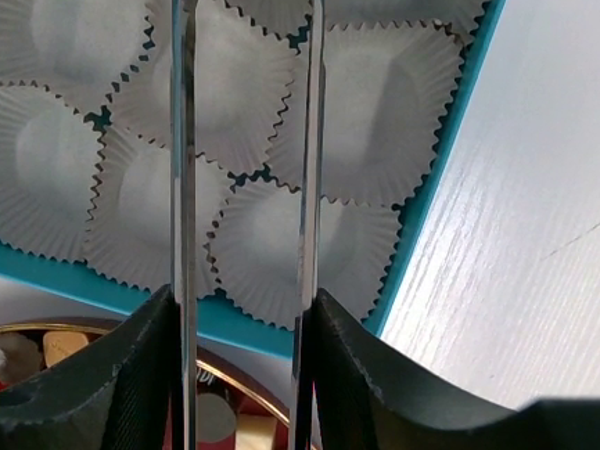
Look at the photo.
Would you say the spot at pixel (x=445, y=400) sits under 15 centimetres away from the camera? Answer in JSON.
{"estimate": true}

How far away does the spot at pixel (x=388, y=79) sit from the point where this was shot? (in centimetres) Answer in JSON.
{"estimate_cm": 22.8}

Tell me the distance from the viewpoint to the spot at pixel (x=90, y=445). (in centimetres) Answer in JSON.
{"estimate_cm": 6.0}

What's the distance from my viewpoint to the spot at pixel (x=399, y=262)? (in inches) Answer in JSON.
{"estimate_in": 8.3}

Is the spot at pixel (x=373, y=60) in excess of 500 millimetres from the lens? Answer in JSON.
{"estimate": false}

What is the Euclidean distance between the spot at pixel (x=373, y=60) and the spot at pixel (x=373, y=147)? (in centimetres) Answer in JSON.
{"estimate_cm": 3.6}

